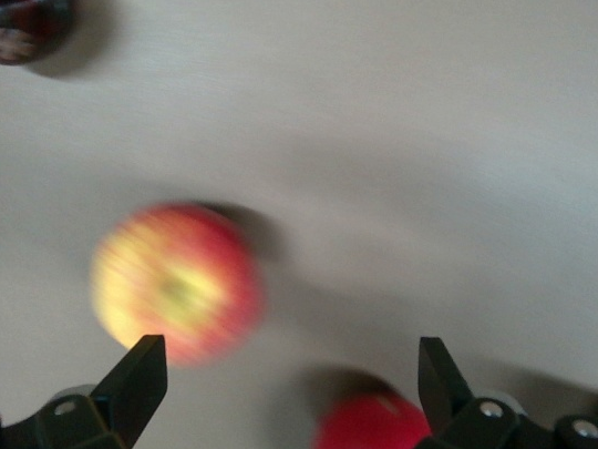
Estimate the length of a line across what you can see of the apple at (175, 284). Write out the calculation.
Actual size ≈ 7.2 cm
Edges: (101, 322), (247, 249)
Size in the image = sqrt((247 - 101)^2 + (322 - 249)^2) = 163 px
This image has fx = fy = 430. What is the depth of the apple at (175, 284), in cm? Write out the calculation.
Distance from the camera = focal length * actual size / size in the image = 430 * 7.2 / 163 = 19.0 cm
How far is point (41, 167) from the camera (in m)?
0.23
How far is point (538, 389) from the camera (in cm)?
27.0
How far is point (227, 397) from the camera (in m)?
0.26
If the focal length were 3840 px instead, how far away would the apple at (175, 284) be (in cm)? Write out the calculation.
Distance from the camera = focal length * actual size / size in the image = 3840 * 7.2 / 163 = 169.6 cm
